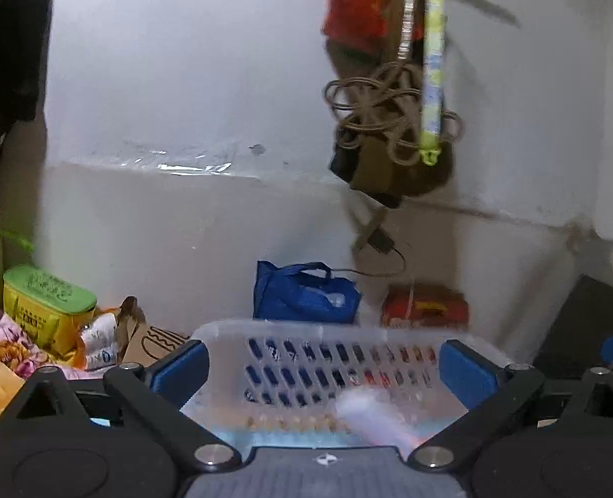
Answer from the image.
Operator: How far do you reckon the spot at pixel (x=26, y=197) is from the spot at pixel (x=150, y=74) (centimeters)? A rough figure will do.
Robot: About 50 centimeters
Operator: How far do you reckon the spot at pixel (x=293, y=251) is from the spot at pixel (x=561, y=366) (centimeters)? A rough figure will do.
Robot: About 96 centimeters
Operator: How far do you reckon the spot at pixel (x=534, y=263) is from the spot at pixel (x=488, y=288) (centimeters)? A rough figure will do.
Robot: About 20 centimeters
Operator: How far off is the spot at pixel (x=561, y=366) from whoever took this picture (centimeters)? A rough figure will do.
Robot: About 99 centimeters
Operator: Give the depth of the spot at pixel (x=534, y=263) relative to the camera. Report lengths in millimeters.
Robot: About 1081 millimeters
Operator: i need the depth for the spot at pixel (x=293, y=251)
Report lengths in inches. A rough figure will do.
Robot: About 39 inches
